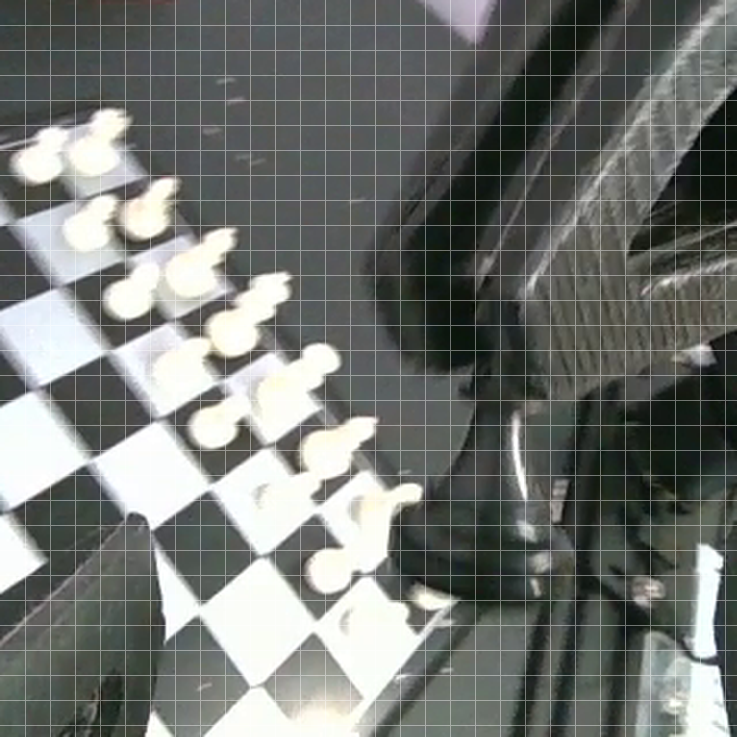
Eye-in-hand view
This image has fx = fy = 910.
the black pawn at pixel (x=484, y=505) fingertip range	15 mm
